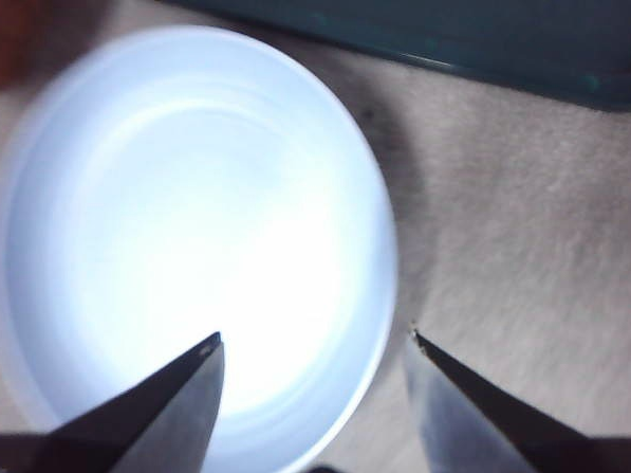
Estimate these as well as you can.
Measure how far the dark green tray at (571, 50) is from the gripper's fingertips. In inches, please.
Answer: 6 inches.
